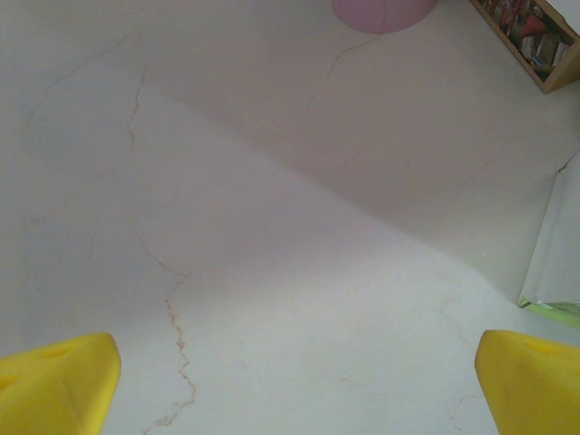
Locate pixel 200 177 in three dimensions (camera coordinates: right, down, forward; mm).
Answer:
(-83, -37, 331)

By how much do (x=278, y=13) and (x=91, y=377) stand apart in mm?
383

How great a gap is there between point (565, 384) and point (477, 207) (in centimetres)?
23.0

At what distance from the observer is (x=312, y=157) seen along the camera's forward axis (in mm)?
313

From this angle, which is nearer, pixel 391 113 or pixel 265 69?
pixel 391 113

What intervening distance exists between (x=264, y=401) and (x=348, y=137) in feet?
0.732

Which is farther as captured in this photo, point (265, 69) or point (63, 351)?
point (265, 69)

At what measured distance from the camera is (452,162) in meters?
0.286

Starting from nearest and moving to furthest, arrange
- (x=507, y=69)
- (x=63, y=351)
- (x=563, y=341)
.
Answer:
(x=63, y=351), (x=563, y=341), (x=507, y=69)

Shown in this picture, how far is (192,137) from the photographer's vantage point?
0.346 metres

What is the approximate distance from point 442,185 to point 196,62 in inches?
10.79

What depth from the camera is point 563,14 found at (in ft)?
0.796

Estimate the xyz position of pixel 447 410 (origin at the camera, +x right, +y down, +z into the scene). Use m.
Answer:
(0.106, 0.129, 0.237)

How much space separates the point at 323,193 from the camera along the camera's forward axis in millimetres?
301

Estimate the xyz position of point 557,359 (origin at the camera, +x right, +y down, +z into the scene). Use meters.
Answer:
(0.055, 0.029, 0.072)

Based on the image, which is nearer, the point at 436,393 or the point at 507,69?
the point at 436,393

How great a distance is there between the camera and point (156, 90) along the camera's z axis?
37.4 centimetres

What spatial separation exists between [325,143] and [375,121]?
0.155 feet

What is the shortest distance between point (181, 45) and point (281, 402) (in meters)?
0.363

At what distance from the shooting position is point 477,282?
10.08 inches

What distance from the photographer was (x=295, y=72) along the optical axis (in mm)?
343

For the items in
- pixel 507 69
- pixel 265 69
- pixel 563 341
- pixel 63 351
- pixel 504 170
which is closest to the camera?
pixel 63 351

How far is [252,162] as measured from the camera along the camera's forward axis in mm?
324
